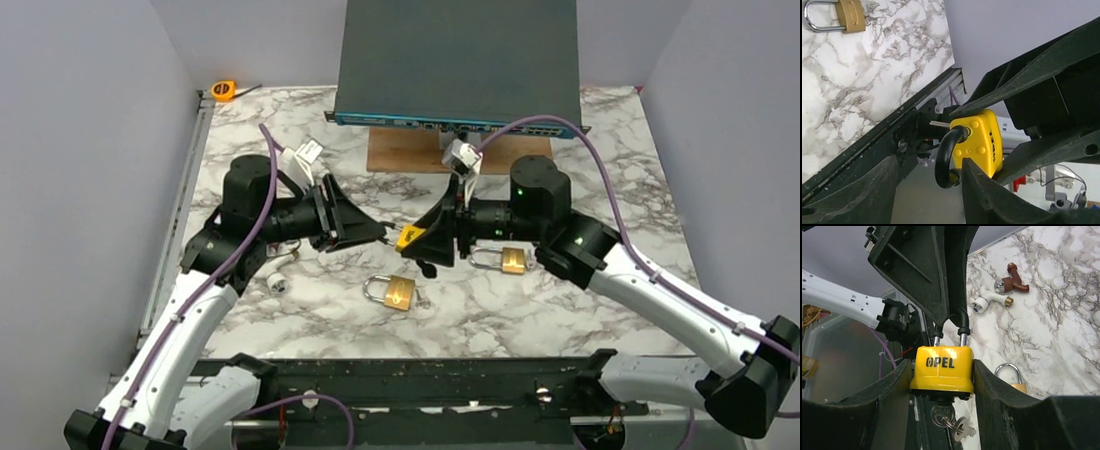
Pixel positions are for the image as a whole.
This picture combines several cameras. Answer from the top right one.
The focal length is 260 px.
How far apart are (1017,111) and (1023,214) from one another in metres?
0.17

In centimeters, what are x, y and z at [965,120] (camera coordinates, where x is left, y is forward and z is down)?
(-0.9, 17.0, 0.6)

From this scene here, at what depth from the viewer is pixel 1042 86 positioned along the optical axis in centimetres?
21.9

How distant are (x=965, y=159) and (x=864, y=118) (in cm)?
38.3

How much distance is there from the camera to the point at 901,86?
0.59 meters

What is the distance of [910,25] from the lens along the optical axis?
0.62 meters

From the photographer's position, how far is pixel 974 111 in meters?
0.18

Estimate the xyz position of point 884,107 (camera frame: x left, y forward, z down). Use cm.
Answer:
(13.6, 53.6, -0.9)

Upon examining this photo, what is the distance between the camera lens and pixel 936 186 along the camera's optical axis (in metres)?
0.74

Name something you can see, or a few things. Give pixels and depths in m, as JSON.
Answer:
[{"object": "black shackle", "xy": [947, 160], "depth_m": 0.134}]

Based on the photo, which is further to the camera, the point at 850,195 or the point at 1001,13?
the point at 1001,13

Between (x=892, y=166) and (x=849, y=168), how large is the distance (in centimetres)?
35.3

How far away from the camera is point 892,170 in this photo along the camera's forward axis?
13.8cm

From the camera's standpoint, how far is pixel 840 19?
43.0 centimetres

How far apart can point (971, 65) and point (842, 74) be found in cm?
49.9

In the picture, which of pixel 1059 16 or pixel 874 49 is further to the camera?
pixel 1059 16

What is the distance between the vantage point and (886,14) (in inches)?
21.37

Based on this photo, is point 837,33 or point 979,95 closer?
point 979,95
